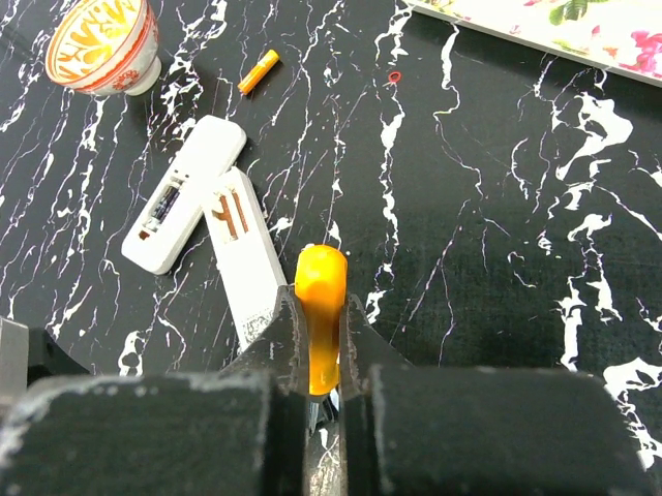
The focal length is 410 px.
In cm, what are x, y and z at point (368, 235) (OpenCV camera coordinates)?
(2.2, -1.1, 26.1)

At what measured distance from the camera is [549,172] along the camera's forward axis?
0.760ft

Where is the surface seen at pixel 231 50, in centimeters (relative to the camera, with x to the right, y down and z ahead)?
(-9.7, -18.8, 37.4)

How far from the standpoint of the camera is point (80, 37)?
1.299ft

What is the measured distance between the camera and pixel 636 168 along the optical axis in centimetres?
21.5

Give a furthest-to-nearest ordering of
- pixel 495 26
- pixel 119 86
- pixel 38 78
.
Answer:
pixel 38 78
pixel 119 86
pixel 495 26

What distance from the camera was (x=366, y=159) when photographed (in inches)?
11.02

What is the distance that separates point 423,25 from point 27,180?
0.426m

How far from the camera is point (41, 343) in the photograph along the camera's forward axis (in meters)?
0.171

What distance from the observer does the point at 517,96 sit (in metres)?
0.254

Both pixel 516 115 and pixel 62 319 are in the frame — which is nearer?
pixel 516 115

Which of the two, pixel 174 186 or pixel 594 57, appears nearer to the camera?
pixel 594 57

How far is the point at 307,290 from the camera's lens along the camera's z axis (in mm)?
120

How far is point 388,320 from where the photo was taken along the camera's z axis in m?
0.238

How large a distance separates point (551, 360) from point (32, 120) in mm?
570

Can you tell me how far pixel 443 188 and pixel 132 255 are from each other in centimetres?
23.1

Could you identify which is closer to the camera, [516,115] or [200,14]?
[516,115]

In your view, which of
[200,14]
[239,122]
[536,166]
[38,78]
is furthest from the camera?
[38,78]

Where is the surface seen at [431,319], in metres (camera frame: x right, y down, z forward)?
(0.055, 0.038, 0.229)

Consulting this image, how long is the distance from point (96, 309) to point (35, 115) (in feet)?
0.960

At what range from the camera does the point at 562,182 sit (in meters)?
0.227

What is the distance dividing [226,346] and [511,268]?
18.6cm

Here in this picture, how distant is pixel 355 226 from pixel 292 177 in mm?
68
